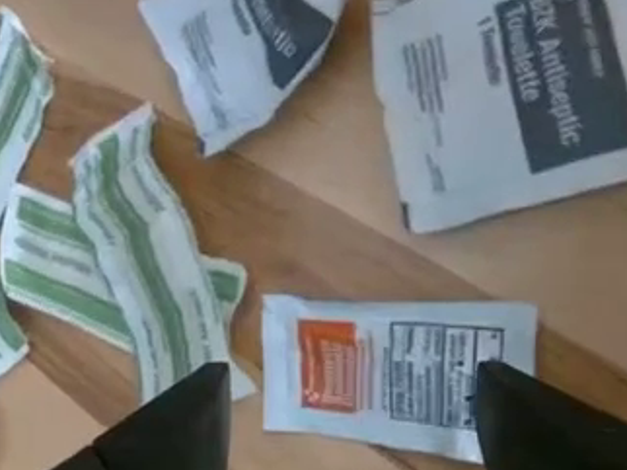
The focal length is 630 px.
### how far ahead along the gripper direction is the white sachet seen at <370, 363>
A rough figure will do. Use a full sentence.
The approach-axis offset between the TCP and the white sachet seen at <370, 363> is 0.03 m.

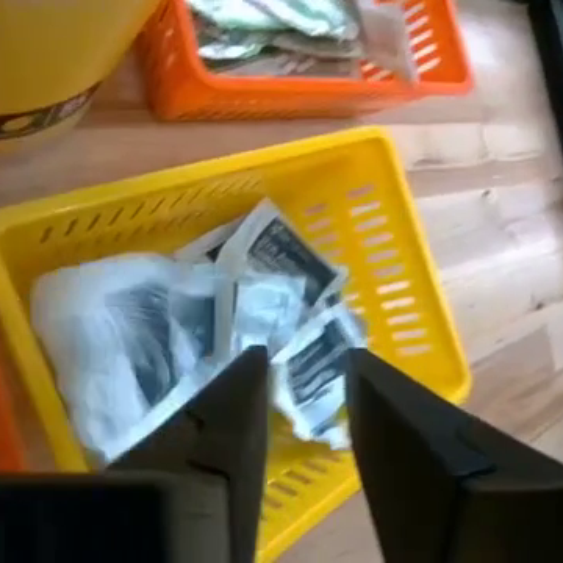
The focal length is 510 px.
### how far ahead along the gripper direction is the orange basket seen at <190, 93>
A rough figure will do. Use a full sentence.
The approach-axis offset between the TCP and the orange basket seen at <190, 93> is 0.08 m.

